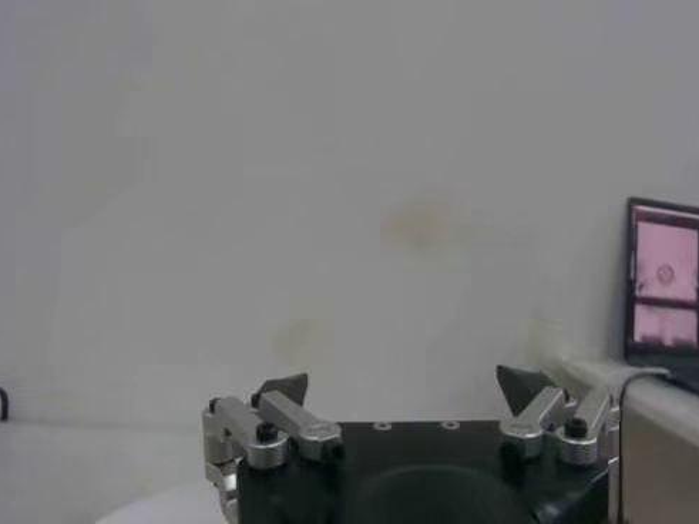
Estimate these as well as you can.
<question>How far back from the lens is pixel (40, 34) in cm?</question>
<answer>about 65.1 cm</answer>
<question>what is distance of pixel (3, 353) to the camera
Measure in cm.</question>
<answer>about 64.2 cm</answer>
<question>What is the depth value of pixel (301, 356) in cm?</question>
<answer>about 68.0 cm</answer>
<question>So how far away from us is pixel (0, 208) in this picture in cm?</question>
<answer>about 64.3 cm</answer>
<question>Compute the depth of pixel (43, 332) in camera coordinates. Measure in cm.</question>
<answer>about 64.6 cm</answer>
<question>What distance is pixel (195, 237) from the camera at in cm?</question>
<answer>about 66.7 cm</answer>
